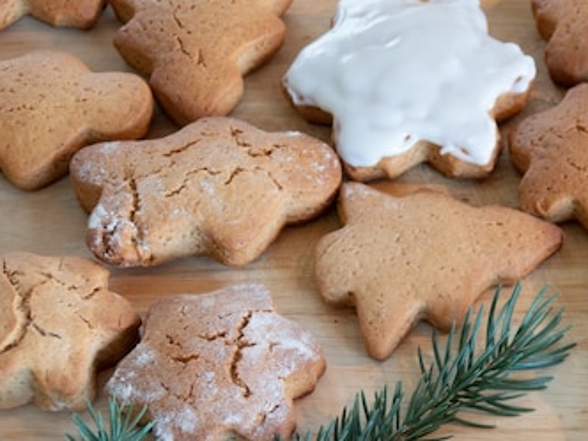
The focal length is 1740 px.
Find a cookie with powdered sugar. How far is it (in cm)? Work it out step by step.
Position in the image: (218, 374)
Edge pixels: (117, 401), (316, 340)
Size in pixels = sqrt((316 - 117)^2 + (401 - 340)^2) = 208 px
Real size ≈ 5.7 cm
Depth = focal length * real size / size in pixels = 1740 * 5.7 / 208 = 47.7 cm
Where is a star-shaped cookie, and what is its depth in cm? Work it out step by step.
Position in the image: (202, 192)
Edge pixels: (85, 206), (340, 174)
Size in pixels = sqrt((340 - 85)^2 + (206 - 174)^2) = 257 px
Real size ≈ 7.5 cm
Depth = focal length * real size / size in pixels = 1740 * 7.5 / 257 = 50.8 cm
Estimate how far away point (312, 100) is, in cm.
53.2
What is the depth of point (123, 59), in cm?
55.5
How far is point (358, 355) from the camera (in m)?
0.499
